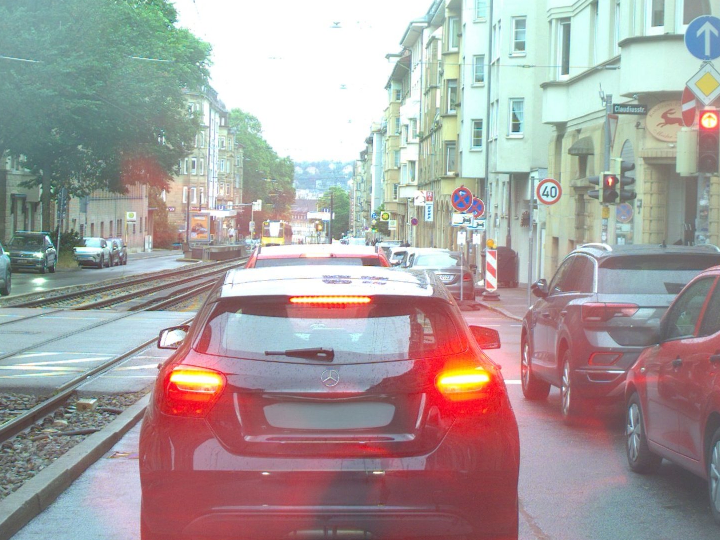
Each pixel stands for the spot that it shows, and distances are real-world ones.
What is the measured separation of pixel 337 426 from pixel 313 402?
0.15 m

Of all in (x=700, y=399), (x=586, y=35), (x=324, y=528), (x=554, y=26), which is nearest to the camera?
(x=324, y=528)

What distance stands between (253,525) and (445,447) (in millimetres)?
916

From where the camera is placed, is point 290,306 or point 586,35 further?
point 586,35

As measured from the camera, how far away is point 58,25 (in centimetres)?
5737

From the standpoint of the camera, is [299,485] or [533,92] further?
[533,92]

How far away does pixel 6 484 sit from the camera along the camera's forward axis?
10791 mm

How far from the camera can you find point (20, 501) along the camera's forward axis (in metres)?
9.55

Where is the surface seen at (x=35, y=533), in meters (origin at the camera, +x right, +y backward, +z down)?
(-1.72, -9.04, 1.38)

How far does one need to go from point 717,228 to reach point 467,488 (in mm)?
27633

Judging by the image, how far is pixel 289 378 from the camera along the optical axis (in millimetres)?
7561

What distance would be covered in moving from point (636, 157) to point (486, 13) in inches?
1380

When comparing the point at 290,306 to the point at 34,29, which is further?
the point at 34,29

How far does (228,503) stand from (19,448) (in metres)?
6.17

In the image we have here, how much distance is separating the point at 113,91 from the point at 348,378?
173ft

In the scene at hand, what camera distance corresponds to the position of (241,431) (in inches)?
296

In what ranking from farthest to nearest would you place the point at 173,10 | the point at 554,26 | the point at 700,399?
the point at 173,10 → the point at 554,26 → the point at 700,399

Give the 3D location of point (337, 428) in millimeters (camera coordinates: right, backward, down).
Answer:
(-102, -7546, 695)

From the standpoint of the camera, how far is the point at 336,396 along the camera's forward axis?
755 cm

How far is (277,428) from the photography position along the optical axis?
7547mm

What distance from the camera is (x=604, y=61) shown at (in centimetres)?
4474

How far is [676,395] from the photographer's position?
10722 mm

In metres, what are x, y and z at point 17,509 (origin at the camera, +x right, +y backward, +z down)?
(-1.89, -9.44, 1.32)
